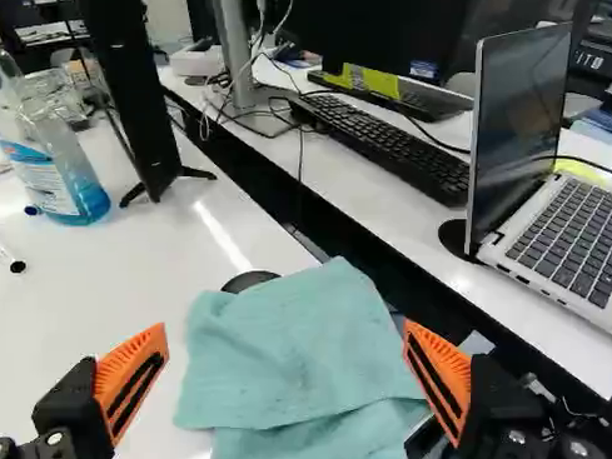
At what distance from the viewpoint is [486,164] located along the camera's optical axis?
13.86 inches

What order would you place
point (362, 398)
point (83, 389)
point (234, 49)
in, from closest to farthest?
point (83, 389) < point (362, 398) < point (234, 49)

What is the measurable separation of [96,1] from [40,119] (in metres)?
0.17

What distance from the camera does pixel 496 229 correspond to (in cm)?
41.6

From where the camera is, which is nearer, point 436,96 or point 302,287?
point 302,287

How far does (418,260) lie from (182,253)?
0.30 meters

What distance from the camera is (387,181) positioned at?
1.700ft

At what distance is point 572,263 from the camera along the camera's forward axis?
365mm

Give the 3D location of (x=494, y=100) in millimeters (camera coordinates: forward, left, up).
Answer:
(337, -192, 130)

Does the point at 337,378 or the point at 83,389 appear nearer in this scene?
the point at 83,389

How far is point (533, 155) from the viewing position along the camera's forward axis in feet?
1.50

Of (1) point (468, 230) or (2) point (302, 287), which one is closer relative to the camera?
(2) point (302, 287)

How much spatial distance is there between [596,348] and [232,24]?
745 mm

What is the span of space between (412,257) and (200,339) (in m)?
0.27

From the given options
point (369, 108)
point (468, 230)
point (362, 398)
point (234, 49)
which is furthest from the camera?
point (369, 108)

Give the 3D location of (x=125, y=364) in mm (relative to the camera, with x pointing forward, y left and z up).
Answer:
(122, 81, -61)

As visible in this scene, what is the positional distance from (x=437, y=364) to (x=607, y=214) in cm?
48.0

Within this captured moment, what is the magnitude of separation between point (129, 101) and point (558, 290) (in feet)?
1.64

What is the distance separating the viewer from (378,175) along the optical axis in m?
0.53

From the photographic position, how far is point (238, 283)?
34.0 centimetres

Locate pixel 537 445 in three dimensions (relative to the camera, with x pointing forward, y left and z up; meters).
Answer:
(0.100, -0.080, -0.075)

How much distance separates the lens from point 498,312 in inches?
12.88

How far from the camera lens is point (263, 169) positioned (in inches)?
22.83
